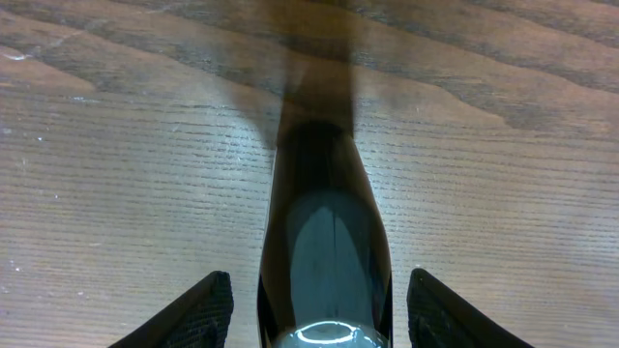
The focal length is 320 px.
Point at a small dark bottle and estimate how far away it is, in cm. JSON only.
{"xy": [325, 266], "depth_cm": 6.7}
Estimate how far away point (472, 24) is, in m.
0.11
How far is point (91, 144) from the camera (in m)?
0.13
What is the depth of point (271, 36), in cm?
10.9
